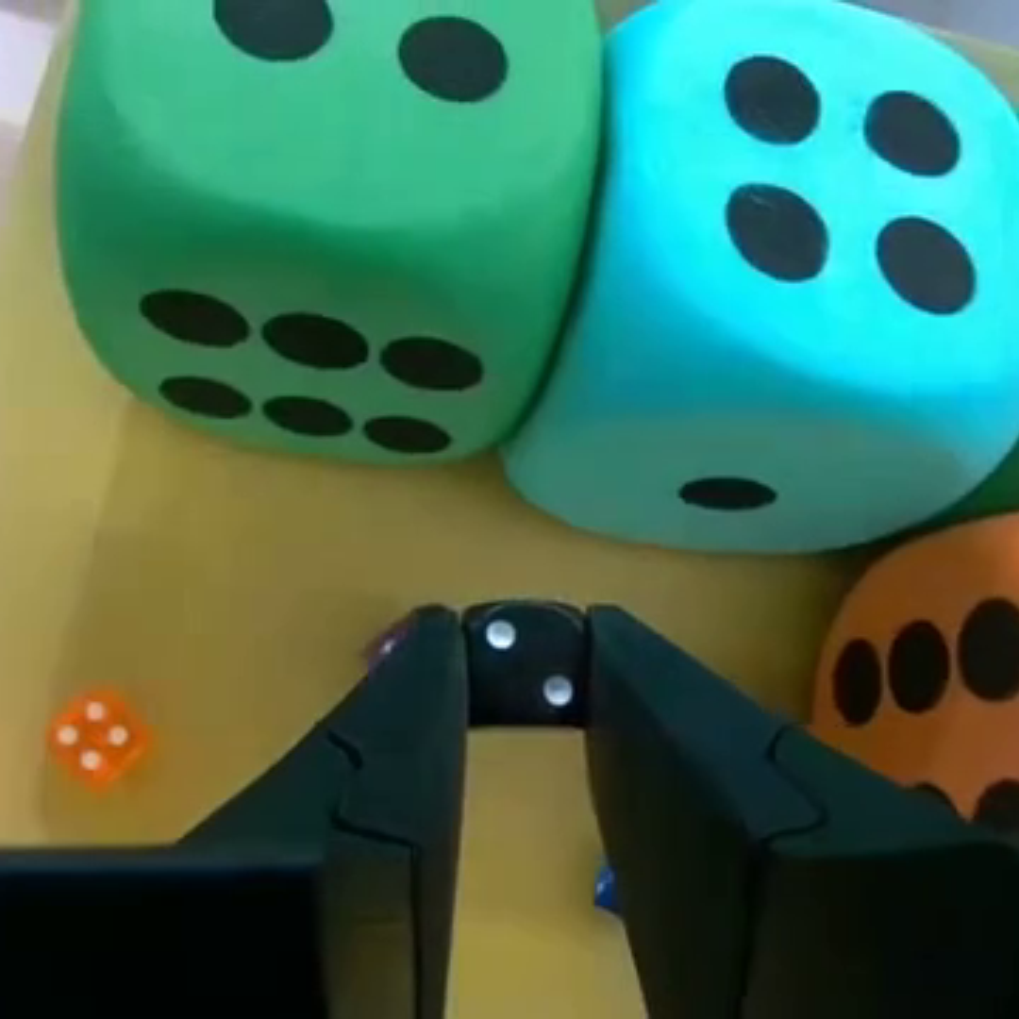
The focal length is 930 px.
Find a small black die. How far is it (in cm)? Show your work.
Location: (525, 649)
Edges: (526, 601), (526, 726)
Size in pixels = 726 - 601 = 125 px
Actual size ≈ 1.3 cm
Distance = focal length × actual size / size in pixels = 930 × 1.3 / 125 = 9.7 cm
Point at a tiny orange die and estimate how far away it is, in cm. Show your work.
Location: (97, 740)
Edges: (65, 706), (129, 770)
Size in pixels = √((129 - 65)² + (770 - 706)²) = 91 px
Actual size ≈ 1.6 cm
Distance = focal length × actual size / size in pixels = 930 × 1.6 / 91 = 16.4 cm
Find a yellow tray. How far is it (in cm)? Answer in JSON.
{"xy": [191, 578], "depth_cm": 18.7}
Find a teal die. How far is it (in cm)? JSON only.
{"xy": [796, 270], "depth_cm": 13.8}
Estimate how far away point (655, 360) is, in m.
0.142
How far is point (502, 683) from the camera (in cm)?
10.0
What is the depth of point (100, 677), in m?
0.179
